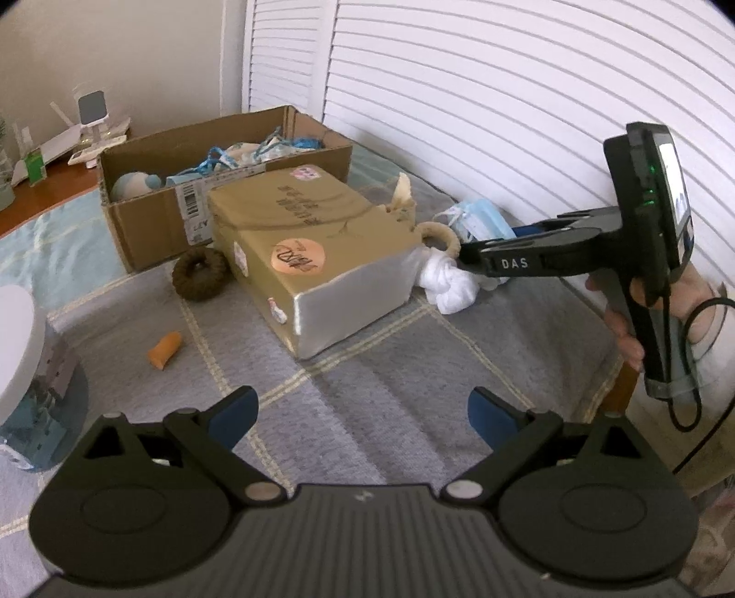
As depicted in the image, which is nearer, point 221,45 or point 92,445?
point 92,445

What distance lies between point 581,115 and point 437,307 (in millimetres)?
234

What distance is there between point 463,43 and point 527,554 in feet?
1.389

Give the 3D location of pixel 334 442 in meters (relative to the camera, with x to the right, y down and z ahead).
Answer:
(-0.016, 0.072, 0.177)

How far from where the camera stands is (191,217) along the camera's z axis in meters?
0.239

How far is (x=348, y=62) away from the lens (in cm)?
42.5

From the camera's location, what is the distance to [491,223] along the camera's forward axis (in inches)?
11.22

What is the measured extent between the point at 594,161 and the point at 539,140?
0.062m

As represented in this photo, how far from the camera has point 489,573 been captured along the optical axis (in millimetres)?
37

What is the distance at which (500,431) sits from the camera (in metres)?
0.104

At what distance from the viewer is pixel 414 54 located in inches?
13.34

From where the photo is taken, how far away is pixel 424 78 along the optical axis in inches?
13.68

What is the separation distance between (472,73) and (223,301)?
0.344 metres

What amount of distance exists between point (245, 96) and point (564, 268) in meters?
0.950

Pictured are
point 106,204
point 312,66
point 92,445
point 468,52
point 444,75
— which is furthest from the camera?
point 312,66

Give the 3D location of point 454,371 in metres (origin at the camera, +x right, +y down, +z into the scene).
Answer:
(0.060, 0.041, 0.218)

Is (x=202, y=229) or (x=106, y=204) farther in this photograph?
(x=202, y=229)

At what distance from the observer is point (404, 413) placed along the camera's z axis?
0.193 meters

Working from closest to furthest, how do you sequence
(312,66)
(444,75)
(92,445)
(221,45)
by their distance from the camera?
(92,445), (444,75), (312,66), (221,45)

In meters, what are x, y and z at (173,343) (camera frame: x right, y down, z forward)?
(-0.121, 0.022, 0.194)

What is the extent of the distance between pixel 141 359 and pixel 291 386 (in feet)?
0.345

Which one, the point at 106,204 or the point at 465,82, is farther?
the point at 465,82

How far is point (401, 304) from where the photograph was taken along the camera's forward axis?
0.245 meters
